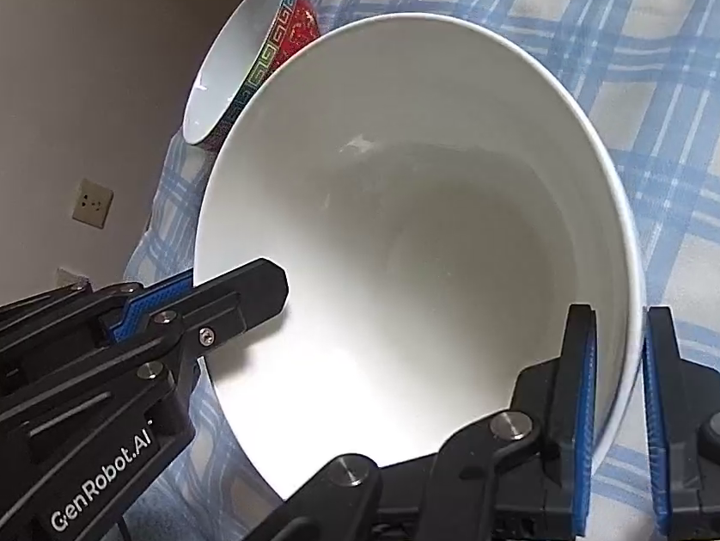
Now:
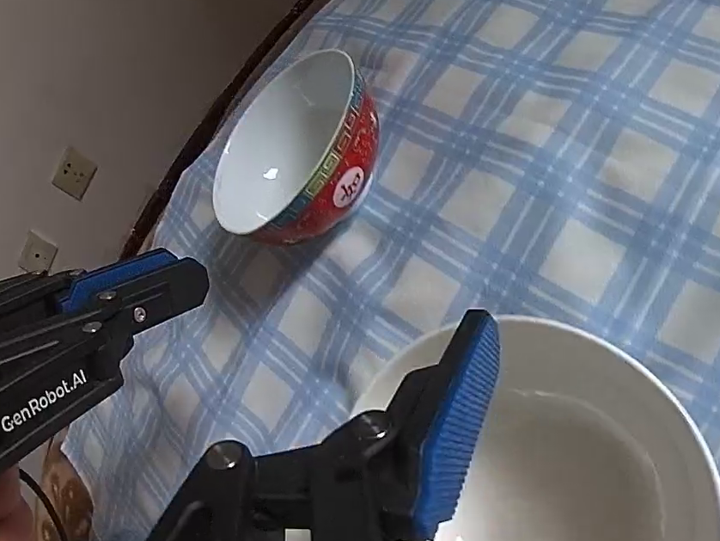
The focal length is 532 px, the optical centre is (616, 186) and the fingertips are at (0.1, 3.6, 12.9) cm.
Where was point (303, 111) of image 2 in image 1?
[257, 38]
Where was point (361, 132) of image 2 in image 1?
[296, 26]
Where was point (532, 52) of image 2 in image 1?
out of view
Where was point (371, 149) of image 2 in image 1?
[309, 42]
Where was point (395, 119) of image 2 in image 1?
[339, 23]
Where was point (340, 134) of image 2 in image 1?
[274, 28]
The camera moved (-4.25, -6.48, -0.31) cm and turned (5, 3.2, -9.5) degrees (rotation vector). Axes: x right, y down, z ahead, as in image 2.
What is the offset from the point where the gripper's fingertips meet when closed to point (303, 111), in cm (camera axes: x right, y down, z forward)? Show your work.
In image 1: (257, 38)
Lens distortion: too large to triangulate
Depth ≈ 27.1 cm
Right of the camera ≈ -18.4 cm
Down from the camera ≈ -4.4 cm
From the fingertips = (right, down, depth) - fingertips = (-18.4, -4.4, 27.1) - (0.1, 3.6, 12.9) = (-18.5, -8.0, 14.2) cm
Is that point where the fingertips would close? no
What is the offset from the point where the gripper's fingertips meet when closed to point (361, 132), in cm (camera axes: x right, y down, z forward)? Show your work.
In image 1: (296, 26)
Lens distortion: too large to triangulate
Depth ≈ 23.2 cm
Right of the camera ≈ -12.2 cm
Down from the camera ≈ -2.6 cm
From the fingertips = (right, down, depth) - fingertips = (-12.2, -2.6, 23.2) - (0.1, 3.6, 12.9) = (-12.3, -6.2, 10.3) cm
Is that point where the fingertips would close? no
